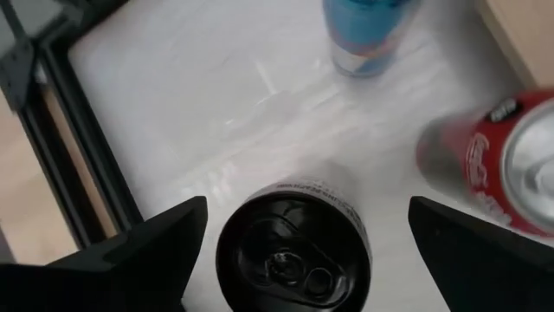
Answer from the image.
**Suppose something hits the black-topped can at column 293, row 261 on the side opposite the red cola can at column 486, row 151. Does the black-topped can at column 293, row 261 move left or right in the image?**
Right.

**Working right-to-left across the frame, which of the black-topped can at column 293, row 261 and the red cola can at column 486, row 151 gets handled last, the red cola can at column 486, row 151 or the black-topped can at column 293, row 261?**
The black-topped can.

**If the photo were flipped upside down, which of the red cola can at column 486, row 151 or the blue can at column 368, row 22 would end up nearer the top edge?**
The red cola can.

